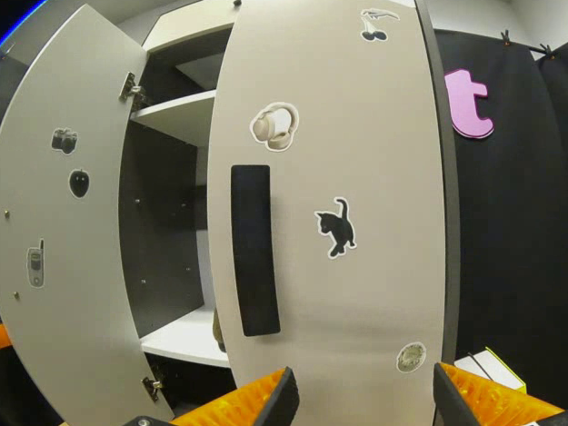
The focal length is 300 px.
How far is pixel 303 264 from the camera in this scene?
289 mm

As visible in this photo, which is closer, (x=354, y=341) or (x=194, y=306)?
(x=354, y=341)

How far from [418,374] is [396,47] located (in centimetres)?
49.3

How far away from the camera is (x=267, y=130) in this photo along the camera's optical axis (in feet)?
0.954

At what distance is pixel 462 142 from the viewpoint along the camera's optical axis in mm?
745

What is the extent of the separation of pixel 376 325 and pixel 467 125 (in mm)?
795

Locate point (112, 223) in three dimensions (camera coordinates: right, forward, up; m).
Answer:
(-0.299, 0.435, -0.014)

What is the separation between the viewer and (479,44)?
74.6 centimetres

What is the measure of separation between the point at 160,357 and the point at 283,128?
525mm

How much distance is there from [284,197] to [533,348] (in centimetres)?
102.3

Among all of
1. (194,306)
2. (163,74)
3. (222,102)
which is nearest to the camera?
(222,102)

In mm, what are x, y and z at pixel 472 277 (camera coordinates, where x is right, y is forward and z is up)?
(547, 705, -215)

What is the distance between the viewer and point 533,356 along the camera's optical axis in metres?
0.596

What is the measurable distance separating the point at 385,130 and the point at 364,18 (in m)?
0.202

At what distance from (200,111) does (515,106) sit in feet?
3.181

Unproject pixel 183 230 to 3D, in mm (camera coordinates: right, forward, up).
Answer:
(-249, 679, -43)

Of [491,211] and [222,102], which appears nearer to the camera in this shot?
[222,102]

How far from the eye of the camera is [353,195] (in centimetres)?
29.5

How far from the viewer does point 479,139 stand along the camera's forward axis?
730 millimetres

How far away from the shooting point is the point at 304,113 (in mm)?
294

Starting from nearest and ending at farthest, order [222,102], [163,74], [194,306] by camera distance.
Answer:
[222,102]
[163,74]
[194,306]

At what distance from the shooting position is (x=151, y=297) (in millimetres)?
526

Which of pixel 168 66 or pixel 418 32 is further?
pixel 168 66
